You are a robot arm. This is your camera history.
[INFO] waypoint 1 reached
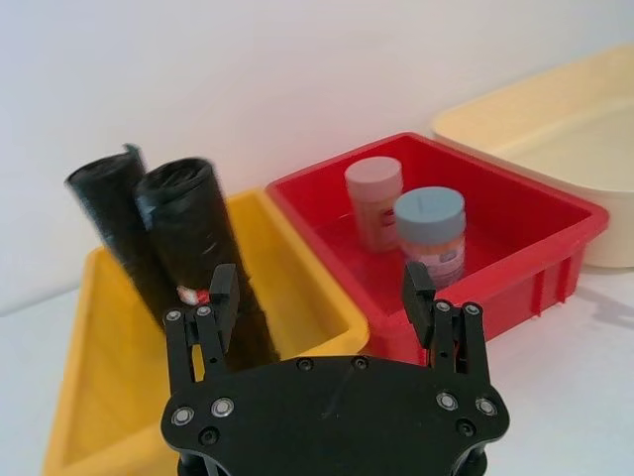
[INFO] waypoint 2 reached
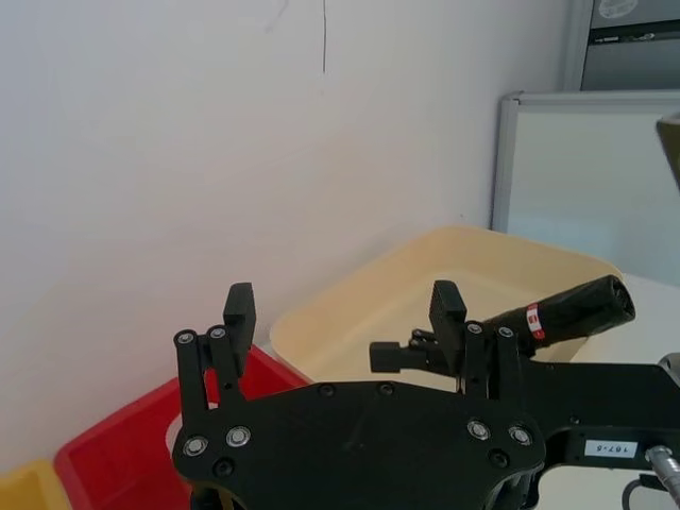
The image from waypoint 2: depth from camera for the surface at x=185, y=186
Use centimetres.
41.4 centimetres
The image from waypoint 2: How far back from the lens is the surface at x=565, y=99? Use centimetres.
69.2 centimetres
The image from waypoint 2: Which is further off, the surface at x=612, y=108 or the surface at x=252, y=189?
the surface at x=612, y=108
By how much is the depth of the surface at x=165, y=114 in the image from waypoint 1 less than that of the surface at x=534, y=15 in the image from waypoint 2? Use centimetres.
36.8 centimetres
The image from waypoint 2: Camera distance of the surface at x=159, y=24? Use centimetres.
36.1 centimetres
